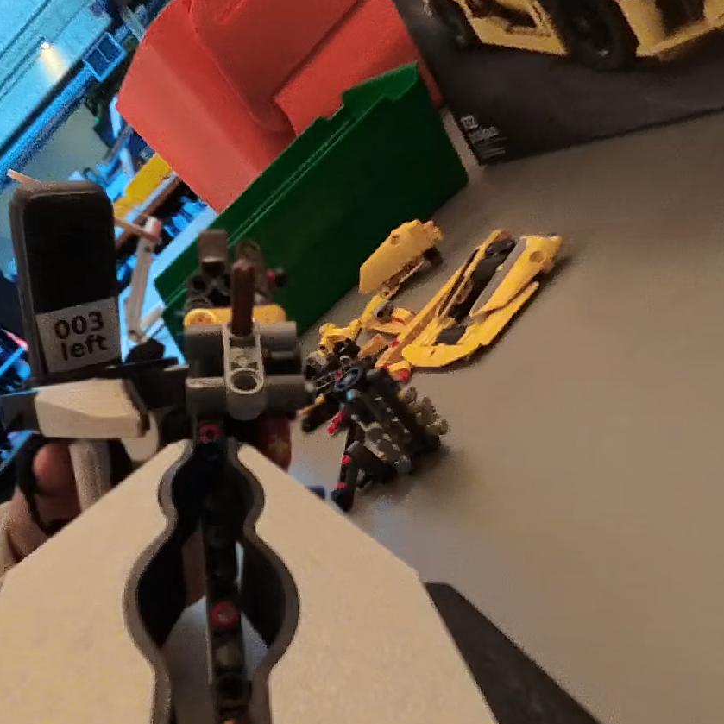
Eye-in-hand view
Input: What's the range from the camera to the spot at (140, 690)?
Options: 13.6 centimeters | 6.9 centimeters
Output: 6.9 centimeters
Input: How much distance separates the camera from the spot at (641, 35)?
Options: 74.9 centimeters | 47.4 centimeters
Output: 47.4 centimeters
Input: please estimate depth for the spot at (147, 292)
Options: 129.7 centimeters | 67.9 centimeters | 247.4 centimeters
Output: 129.7 centimeters
Input: please estimate depth for the spot at (132, 122)
Options: 230.8 centimeters | 504.4 centimeters | 1102.3 centimeters | 105.6 centimeters
Output: 105.6 centimeters
Input: Estimate, in the real 3D scene, the distance from the spot at (132, 122) to the spot at (641, 35).
Options: 77.5 centimeters | 7.7 centimeters | 35.9 centimeters | 16.6 centimeters
Output: 77.5 centimeters
Input: Given the spot at (679, 300) and the spot at (250, 32), return the one farther from the camera.
Options: the spot at (250, 32) | the spot at (679, 300)
Output: the spot at (250, 32)
Input: The spot at (695, 75) is how far from the camera?
Options: 76.4 centimeters | 46.4 centimeters
Output: 46.4 centimeters
Input: Please estimate how far the spot at (140, 690) lies from the spot at (695, 75).
Options: 47.4 centimeters | 26.2 centimeters
Output: 47.4 centimeters
